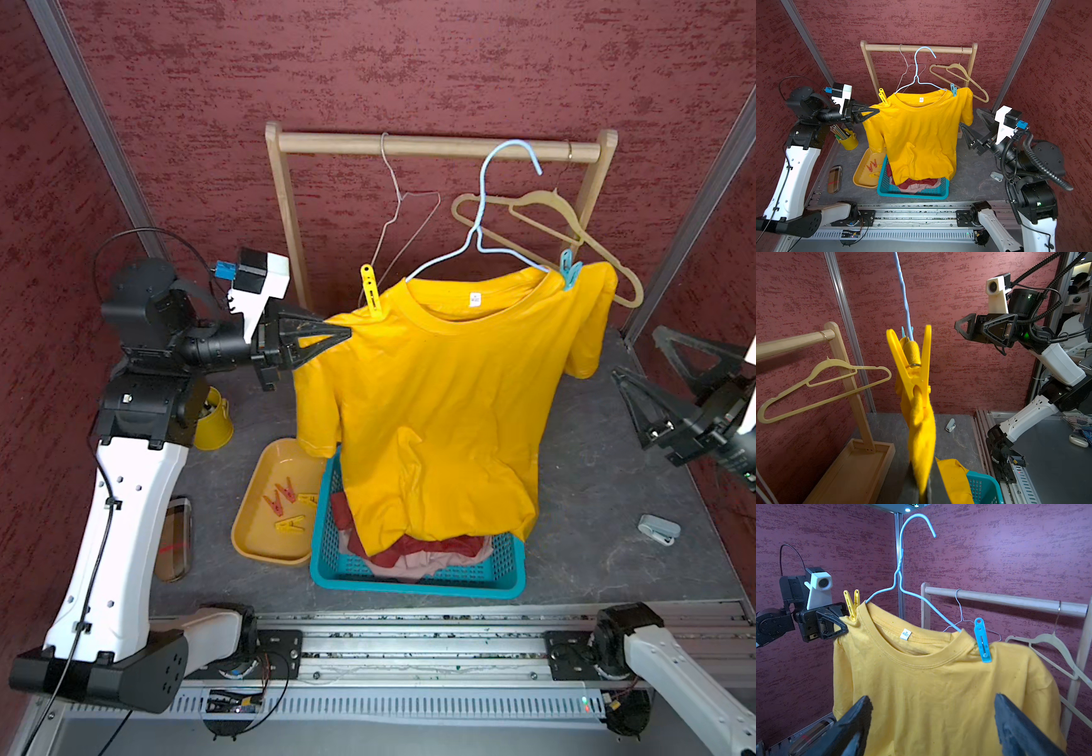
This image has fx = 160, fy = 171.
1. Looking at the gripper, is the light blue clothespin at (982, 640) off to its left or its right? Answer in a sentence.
Relative to the gripper, the light blue clothespin at (982, 640) is on the right.
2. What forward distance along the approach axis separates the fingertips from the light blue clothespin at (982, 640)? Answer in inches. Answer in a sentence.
The approach depth from the fingertips to the light blue clothespin at (982, 640) is about 4 inches.
